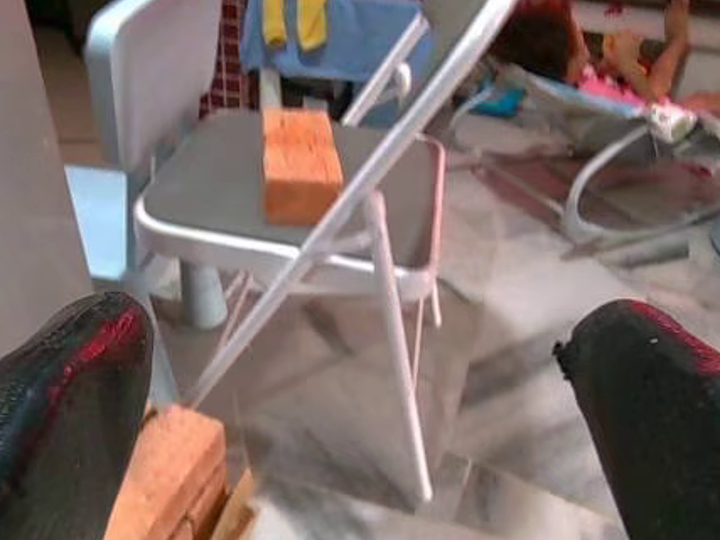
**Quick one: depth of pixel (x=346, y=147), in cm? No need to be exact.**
102

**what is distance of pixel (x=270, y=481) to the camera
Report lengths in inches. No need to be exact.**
40

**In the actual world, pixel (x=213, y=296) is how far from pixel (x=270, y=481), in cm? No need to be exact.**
36

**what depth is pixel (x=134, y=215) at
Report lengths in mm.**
911

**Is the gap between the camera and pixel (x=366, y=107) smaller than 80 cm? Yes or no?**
no

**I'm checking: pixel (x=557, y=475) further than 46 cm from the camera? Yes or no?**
yes

